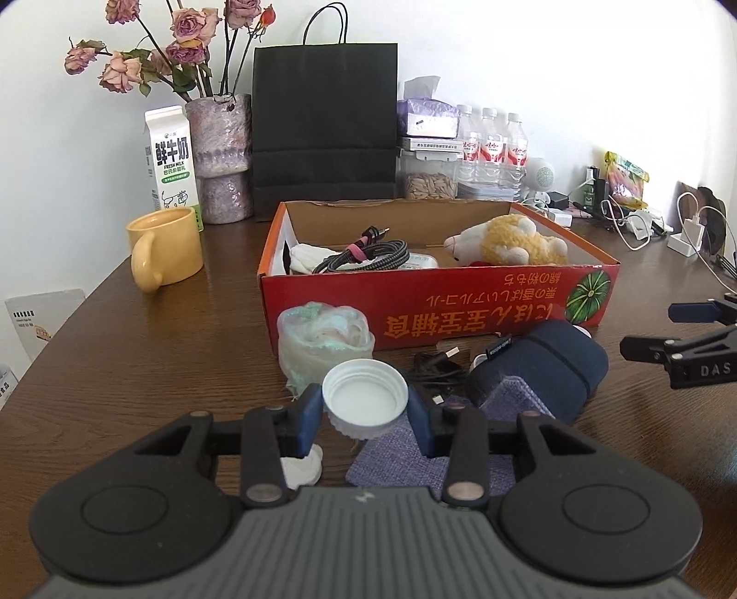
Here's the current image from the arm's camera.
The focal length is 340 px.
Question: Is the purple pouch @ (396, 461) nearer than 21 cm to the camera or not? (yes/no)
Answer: Yes

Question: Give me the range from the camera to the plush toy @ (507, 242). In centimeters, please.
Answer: Around 30.2 cm

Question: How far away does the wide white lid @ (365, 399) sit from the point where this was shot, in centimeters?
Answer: Around 13.8 cm

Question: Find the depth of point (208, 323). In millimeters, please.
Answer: Around 304 mm

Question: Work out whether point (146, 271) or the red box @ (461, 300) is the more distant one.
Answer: Point (146, 271)

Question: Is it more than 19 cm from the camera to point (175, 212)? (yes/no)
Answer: Yes

